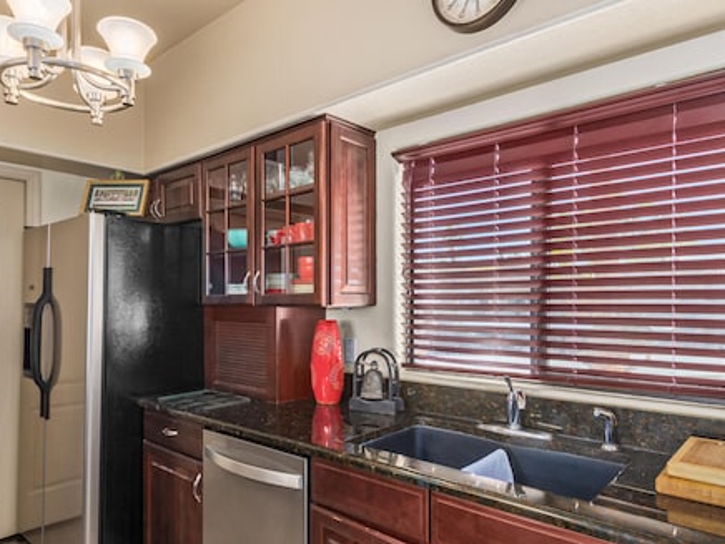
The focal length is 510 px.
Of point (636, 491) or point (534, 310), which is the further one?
point (534, 310)

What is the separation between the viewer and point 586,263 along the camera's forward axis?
180 centimetres

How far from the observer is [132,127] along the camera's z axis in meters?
3.05

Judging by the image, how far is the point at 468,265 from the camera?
6.89 ft

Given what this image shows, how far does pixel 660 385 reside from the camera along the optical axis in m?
1.62

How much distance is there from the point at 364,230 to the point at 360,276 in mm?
214

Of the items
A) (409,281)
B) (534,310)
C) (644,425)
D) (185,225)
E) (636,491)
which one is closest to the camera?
(636,491)

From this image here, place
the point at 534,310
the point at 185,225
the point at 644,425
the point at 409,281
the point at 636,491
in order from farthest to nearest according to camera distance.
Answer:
1. the point at 185,225
2. the point at 409,281
3. the point at 534,310
4. the point at 644,425
5. the point at 636,491

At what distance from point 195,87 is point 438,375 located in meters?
1.93

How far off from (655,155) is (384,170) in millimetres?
1077

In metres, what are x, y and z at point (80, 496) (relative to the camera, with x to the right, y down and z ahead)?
(-1.31, 1.04, 2.30)

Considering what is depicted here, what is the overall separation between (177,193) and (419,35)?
166cm

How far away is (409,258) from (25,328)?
224 cm

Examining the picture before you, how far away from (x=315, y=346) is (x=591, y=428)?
46.4 inches

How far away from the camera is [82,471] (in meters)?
2.30

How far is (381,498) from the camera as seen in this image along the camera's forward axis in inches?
58.1

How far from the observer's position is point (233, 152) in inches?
98.4

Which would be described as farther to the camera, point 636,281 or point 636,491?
point 636,281

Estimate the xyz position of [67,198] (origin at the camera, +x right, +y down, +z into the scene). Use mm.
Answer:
(-1803, -442, 3121)

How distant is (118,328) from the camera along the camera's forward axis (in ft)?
7.84

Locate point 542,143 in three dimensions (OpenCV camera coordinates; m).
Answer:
(0.65, -0.46, 1.91)

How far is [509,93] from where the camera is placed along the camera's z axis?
1980 mm

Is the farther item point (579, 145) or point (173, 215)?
point (173, 215)
